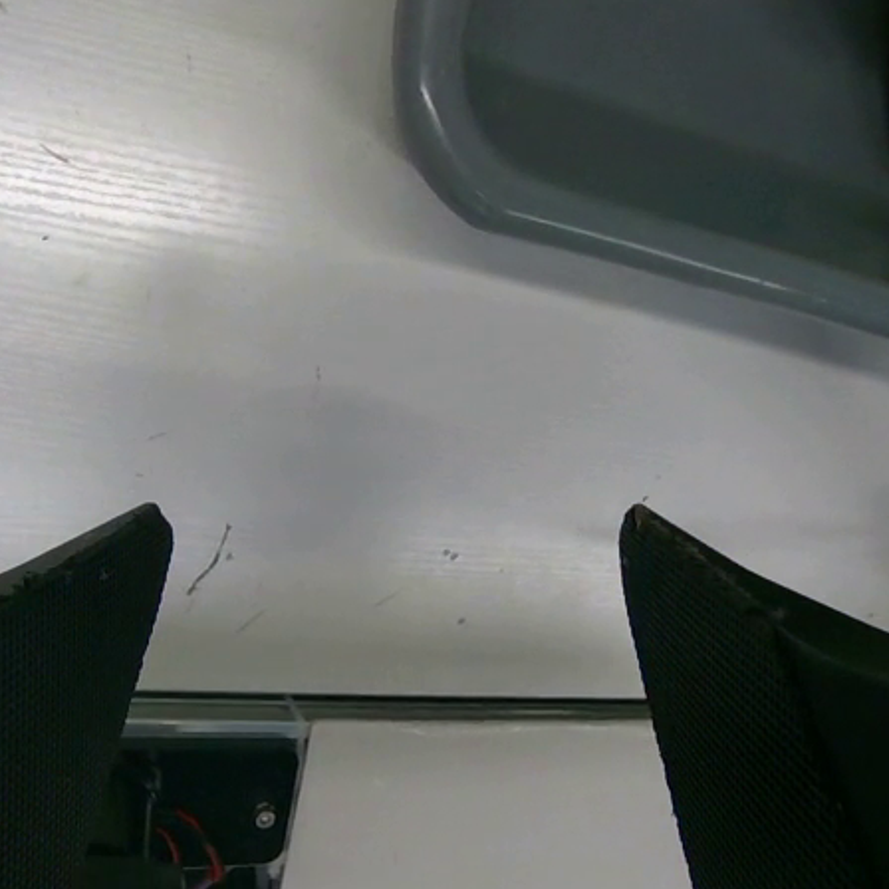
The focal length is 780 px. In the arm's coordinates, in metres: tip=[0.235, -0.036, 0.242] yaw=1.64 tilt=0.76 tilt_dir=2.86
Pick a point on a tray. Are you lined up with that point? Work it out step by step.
Tray: at (679, 112)
Where the gripper would land if it went straight down: (257, 376)
Offset right in the image ≈ 0.217 m
Offset up in the image ≈ 0.133 m
Image right, in the arm's axes = (cos(yaw), sin(yaw)) = (cos(1.64), sin(1.64)) = (-0.069, 0.998)
Image up, in the arm's axes = (-sin(yaw), cos(yaw)) = (-0.998, -0.069)
Move = offset right × image right + offset up × image up = 0.217 × (-0.069, 0.998) + 0.133 × (-0.998, -0.069) = (-0.148, 0.207) m
New position = tip + move = (0.235, -0.036) + (-0.148, 0.207) = (0.087, 0.171) m
Length of the move = √((-0.148)² + 0.207²) = 0.254 m
Lined up (within 0.02 m)? 0.254 ≥ 0.02, so no
